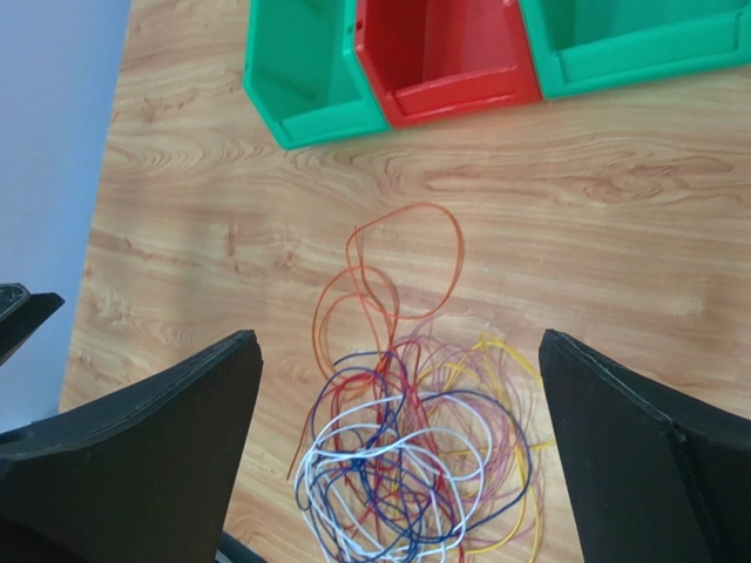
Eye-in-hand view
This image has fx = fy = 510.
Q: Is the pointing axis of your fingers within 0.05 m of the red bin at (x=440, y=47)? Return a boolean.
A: False
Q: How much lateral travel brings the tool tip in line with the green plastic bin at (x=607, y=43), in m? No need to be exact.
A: 0.12 m to the right.
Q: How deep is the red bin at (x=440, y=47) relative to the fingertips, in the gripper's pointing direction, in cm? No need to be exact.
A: Approximately 32 cm.
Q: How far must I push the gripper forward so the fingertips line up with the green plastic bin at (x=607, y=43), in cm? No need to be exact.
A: Approximately 21 cm.
